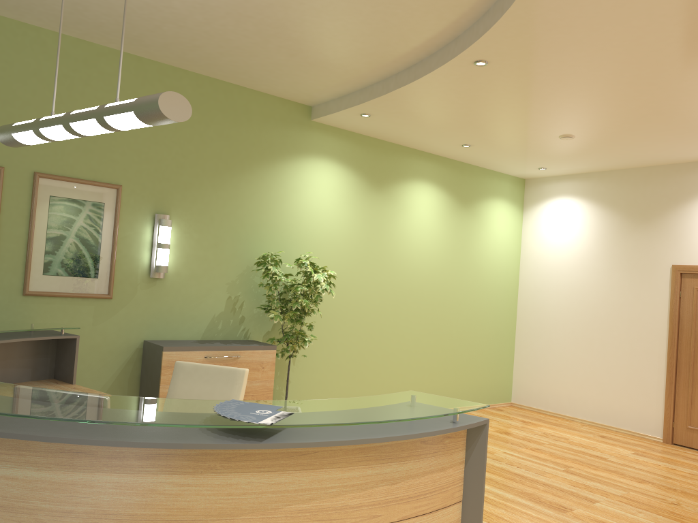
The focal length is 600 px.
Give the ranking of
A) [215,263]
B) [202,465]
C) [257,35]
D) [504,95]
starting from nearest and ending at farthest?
[202,465] < [257,35] < [504,95] < [215,263]

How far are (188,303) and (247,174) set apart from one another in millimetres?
1414

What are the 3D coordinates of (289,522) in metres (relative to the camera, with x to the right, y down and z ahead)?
(-0.20, 0.90, 2.07)

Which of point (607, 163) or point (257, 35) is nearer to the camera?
point (257, 35)

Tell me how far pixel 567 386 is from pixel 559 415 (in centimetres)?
42

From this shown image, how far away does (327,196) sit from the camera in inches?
264

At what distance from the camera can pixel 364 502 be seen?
2.21 m

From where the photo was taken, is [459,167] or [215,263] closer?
[215,263]

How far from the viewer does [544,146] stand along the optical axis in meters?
6.96

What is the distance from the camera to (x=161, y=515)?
196 centimetres

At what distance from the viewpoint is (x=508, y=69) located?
15.3 feet

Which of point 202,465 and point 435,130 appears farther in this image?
point 435,130

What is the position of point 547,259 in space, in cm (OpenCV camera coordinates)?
(282, -3, 858)

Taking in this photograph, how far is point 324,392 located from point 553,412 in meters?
3.53

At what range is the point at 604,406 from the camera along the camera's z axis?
7761 millimetres

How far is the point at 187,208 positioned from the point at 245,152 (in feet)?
2.77

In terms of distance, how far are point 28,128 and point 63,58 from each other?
2205 mm

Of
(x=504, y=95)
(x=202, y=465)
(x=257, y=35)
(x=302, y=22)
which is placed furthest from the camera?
(x=504, y=95)

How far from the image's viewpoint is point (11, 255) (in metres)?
4.78

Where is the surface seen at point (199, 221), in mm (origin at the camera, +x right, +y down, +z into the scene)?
(-1426, -380, 5763)

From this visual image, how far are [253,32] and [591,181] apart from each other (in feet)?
17.6

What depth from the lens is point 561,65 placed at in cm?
450

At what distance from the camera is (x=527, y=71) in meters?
4.68
